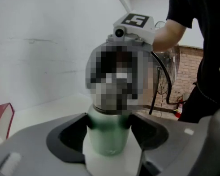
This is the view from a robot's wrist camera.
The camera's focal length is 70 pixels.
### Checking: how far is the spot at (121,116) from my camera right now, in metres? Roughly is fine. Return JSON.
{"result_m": 0.09}

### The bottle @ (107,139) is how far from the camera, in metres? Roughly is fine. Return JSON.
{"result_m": 0.10}

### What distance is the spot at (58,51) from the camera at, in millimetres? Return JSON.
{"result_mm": 244}

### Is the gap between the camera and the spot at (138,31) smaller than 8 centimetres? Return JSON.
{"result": false}

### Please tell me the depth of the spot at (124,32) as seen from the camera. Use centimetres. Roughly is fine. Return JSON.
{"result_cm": 11}

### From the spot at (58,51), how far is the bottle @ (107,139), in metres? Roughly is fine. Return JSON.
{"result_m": 0.38}

